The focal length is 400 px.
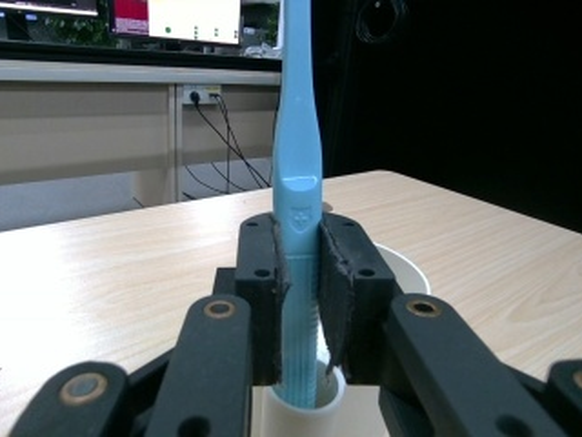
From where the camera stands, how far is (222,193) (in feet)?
6.451

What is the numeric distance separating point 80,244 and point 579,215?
1031mm

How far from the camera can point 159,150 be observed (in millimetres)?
1606

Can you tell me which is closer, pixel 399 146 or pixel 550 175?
pixel 550 175

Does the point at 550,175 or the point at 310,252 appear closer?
the point at 310,252

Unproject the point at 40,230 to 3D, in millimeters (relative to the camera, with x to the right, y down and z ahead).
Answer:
(-256, 12, 384)

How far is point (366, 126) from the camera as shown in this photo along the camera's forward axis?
139.5 centimetres

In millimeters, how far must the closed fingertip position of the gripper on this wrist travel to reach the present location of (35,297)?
267

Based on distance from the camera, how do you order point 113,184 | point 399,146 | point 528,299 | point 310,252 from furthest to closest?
point 113,184 > point 399,146 > point 528,299 > point 310,252

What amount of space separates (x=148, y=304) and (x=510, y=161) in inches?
40.23

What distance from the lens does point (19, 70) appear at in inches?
41.53

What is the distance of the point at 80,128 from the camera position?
4.575 ft

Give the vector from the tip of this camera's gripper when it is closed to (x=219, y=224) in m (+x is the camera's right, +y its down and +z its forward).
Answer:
(-0.085, 0.001, 0.331)

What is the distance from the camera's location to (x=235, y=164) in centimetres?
188.6

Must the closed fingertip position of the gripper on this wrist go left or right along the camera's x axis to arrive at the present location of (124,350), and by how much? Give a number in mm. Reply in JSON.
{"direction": "left", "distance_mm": 110}

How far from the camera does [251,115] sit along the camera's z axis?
5.973 feet

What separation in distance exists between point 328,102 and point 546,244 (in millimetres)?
1108

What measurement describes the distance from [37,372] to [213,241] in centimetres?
20.9

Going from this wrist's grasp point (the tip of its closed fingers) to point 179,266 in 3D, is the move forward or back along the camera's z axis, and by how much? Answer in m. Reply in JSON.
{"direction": "forward", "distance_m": 0.236}

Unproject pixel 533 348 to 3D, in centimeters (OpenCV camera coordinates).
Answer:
(17.8, 9.6, 30.1)

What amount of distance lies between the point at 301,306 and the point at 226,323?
38mm

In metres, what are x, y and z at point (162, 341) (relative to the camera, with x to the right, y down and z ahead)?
(-0.086, 0.082, 0.258)

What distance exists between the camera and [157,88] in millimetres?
1503

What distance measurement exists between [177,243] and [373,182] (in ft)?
1.219

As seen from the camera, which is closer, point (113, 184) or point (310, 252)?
point (310, 252)

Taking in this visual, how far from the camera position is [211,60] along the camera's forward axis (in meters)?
1.118

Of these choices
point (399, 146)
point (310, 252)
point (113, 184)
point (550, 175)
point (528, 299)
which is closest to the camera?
point (310, 252)
